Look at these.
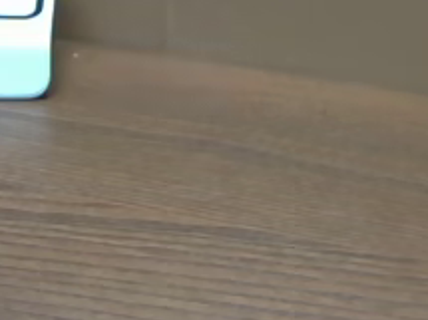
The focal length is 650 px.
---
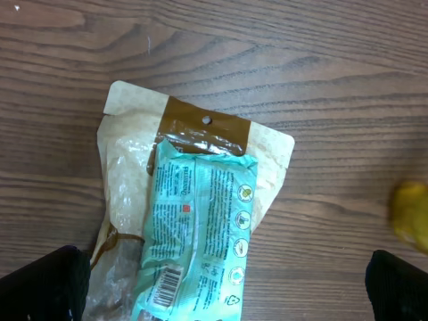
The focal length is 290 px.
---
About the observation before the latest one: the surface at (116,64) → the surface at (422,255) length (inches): 13
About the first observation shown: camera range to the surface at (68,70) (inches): 23
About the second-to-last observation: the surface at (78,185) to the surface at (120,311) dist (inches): 5
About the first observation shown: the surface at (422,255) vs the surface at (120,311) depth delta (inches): 2
